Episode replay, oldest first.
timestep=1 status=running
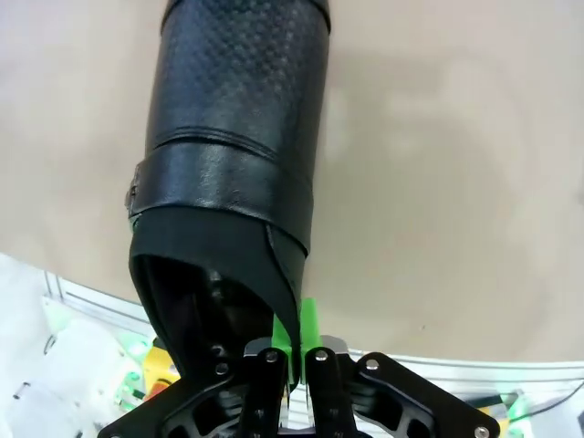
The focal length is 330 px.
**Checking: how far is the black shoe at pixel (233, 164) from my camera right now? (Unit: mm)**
98

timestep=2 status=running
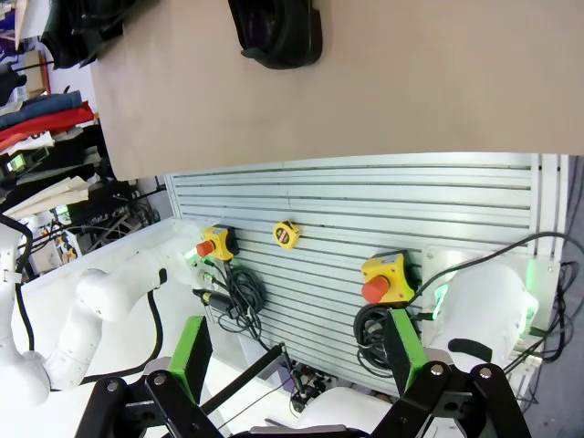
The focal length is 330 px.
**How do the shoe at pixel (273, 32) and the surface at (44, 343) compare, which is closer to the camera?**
shoe at pixel (273, 32)

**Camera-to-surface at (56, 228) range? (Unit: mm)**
2547

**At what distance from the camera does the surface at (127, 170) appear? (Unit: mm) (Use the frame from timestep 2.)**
874

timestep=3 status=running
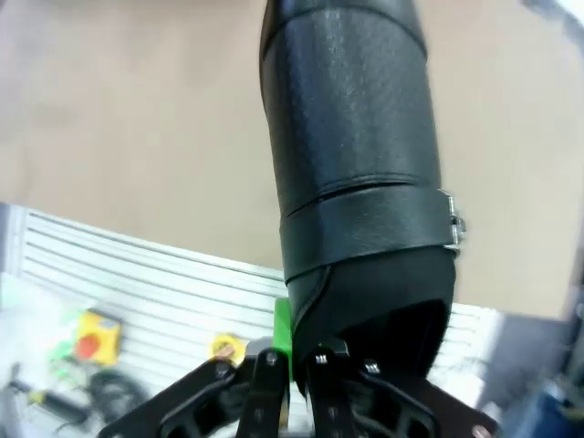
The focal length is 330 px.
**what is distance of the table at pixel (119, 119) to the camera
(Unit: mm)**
387

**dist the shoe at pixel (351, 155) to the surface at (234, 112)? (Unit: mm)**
341

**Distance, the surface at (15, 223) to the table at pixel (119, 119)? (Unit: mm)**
382

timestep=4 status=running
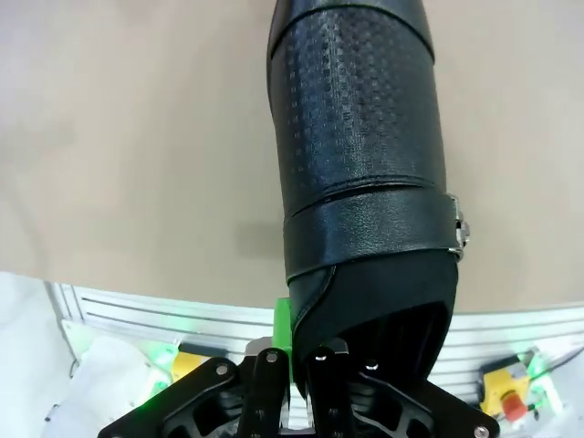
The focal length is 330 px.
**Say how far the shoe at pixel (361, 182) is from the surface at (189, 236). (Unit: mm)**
177

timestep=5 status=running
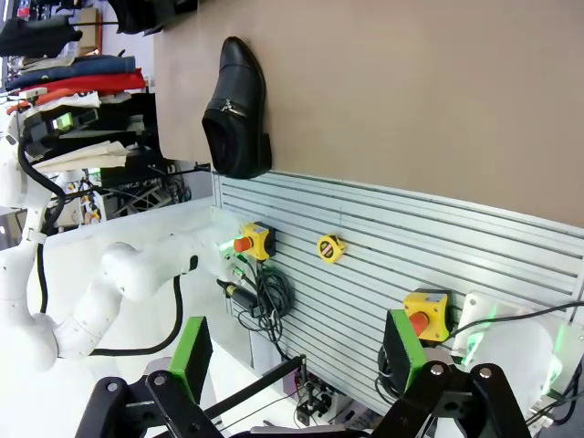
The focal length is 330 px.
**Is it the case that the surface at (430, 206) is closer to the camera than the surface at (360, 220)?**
yes

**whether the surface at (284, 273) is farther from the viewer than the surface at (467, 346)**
yes

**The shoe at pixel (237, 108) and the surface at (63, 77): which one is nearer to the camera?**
shoe at pixel (237, 108)

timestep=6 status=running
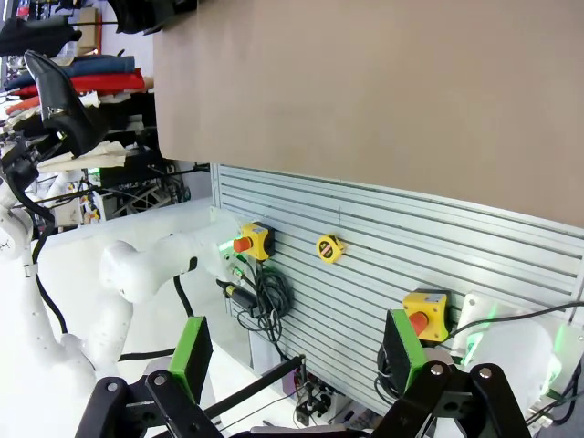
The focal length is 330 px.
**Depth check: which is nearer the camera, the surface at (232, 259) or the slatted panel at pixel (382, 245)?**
slatted panel at pixel (382, 245)

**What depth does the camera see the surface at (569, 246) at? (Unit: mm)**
362

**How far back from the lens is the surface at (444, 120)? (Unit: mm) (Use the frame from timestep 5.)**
349

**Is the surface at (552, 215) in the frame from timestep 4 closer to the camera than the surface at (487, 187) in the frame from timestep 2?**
yes

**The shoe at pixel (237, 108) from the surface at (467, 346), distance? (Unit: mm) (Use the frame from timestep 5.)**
571

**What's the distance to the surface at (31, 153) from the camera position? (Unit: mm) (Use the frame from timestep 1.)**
205

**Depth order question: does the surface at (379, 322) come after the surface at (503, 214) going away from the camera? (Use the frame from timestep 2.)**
yes

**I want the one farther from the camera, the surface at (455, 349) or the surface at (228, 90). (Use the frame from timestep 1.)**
surface at (455, 349)

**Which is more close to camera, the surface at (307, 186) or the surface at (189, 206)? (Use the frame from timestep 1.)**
surface at (189, 206)

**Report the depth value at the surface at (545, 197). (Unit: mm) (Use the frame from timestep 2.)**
380

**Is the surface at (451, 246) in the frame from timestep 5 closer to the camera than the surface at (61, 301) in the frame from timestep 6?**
yes

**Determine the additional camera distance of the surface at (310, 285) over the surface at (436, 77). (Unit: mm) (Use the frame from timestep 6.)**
478

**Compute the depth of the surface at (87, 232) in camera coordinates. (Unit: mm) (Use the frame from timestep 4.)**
251

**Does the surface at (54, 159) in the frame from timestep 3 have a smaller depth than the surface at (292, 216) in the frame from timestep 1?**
no

